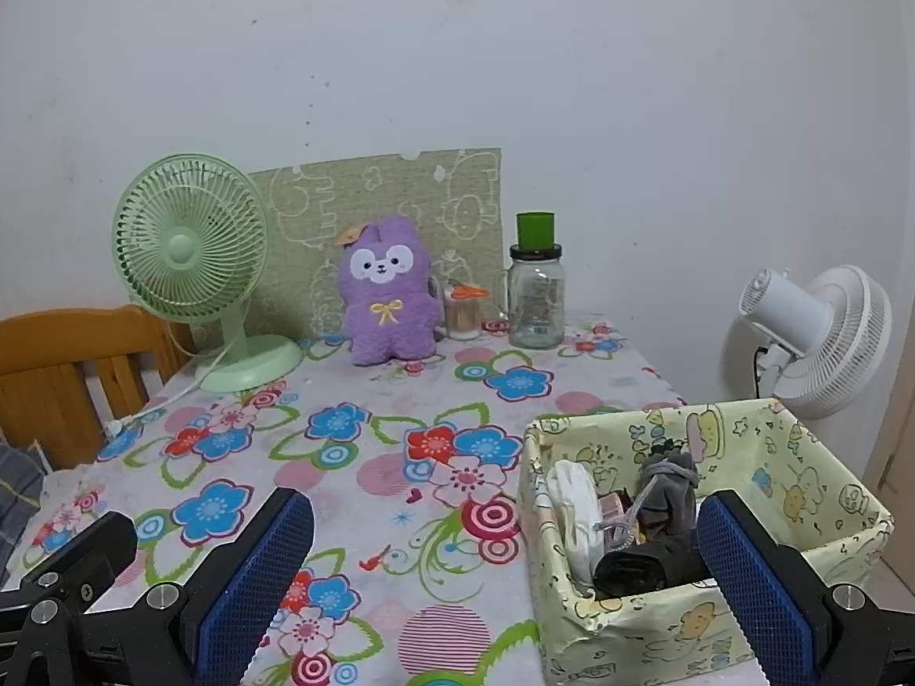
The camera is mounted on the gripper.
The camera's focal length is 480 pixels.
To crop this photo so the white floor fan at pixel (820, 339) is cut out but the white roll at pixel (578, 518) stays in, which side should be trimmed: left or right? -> Right.
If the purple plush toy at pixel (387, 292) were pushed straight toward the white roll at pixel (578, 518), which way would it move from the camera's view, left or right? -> Right.
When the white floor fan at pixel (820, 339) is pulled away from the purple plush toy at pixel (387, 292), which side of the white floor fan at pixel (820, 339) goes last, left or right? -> Left.
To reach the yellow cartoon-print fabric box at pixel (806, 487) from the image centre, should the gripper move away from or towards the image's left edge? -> Away from.
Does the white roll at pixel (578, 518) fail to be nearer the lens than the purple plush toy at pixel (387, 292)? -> No.
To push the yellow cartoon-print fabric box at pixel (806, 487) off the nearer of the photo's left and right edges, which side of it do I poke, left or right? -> Left.
